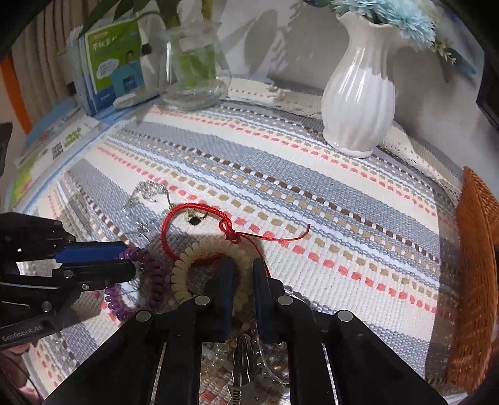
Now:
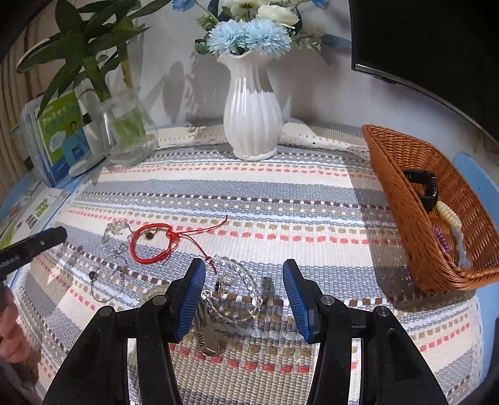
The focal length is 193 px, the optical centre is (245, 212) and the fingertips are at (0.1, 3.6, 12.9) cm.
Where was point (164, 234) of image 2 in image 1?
[216, 223]
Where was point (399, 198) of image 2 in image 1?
[477, 275]
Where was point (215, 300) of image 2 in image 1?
[269, 348]
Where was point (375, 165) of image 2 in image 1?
[463, 218]
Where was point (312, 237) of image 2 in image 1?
[395, 290]
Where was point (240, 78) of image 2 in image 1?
[364, 50]
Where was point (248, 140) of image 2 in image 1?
[352, 130]
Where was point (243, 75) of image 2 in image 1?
[369, 48]
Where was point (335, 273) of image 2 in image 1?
[400, 343]
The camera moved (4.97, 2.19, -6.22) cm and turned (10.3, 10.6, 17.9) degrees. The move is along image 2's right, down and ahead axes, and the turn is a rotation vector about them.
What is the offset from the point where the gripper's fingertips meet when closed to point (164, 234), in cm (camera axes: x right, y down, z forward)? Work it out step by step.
In image 1: (216, 223)
Lens distortion: small
With the camera's turn undone = (216, 223) rotated by (-10.3, -10.6, -17.9) degrees = (188, 274)
Disparity in y = 274 - 234 = 40 px
Pixels from centre = 274 - 212 = 62 px
Depth = (focal length * move down - pixels from centre * move ahead) / disparity = (193 * 2.19 - 62 * (-6.22)) / 40 = (422.67 - (-385.64)) / 40 = 808.31 / 40 = 20.2 cm
Right of the camera ~ -9.1 cm
Down from the camera ~ 2.4 cm
From the fingertips = (right, down, depth) - fingertips = (-9.1, 2.4, 20.2) - (0.1, 3.6, 12.9) = (-9.2, -1.2, 7.3) cm
Would closing now pinch that exact spot? no
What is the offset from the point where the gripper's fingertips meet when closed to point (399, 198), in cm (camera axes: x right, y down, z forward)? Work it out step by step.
In image 1: (477, 275)
Lens distortion: too large to triangulate
Depth by eye ~ 15.6 cm
Right of the camera ~ 16.3 cm
Down from the camera ~ -1.5 cm
From the fingertips = (right, down, depth) - fingertips = (16.3, -1.5, 15.6) - (0.1, 3.6, 12.9) = (16.2, -5.1, 2.7) cm
Would closing now pinch that exact spot? no
